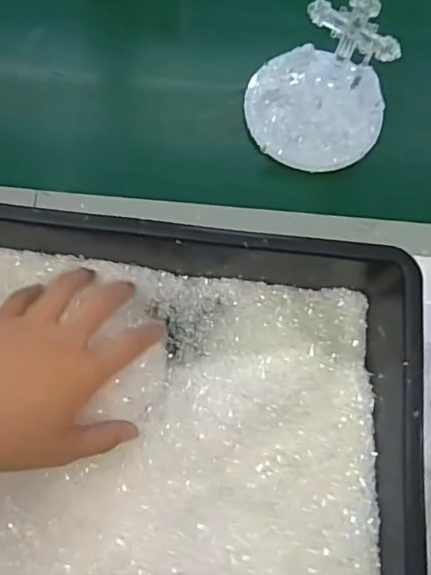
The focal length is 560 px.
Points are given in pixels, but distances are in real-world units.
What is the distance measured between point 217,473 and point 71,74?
627mm

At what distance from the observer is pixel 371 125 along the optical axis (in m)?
0.536

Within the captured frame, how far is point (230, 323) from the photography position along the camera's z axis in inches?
18.43

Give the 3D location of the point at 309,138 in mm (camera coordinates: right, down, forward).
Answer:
(88, -142, 532)

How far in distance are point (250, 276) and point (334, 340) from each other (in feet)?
0.282

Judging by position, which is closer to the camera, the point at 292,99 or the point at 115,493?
the point at 115,493

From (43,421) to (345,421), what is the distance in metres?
0.223

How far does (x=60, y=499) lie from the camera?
39.5 centimetres

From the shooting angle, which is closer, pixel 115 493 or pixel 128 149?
pixel 115 493

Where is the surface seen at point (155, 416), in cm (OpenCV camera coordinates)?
(-4.8, 10.0, 44.1)

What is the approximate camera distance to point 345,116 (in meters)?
0.531

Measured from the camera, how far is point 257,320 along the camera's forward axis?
0.461 metres

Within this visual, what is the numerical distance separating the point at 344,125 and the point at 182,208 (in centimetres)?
17.5

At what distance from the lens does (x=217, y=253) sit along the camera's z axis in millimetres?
474

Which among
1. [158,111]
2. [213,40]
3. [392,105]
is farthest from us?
[158,111]

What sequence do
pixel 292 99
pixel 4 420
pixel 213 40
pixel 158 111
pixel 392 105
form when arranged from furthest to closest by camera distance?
pixel 158 111, pixel 213 40, pixel 392 105, pixel 292 99, pixel 4 420

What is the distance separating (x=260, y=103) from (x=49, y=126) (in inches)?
17.46

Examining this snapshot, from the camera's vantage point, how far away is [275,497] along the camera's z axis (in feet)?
1.374

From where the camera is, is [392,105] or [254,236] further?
[392,105]

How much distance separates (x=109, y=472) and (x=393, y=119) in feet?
1.729

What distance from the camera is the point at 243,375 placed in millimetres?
443

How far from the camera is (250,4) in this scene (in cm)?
69.3

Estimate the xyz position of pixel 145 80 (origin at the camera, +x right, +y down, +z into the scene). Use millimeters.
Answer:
(-109, -319, 841)
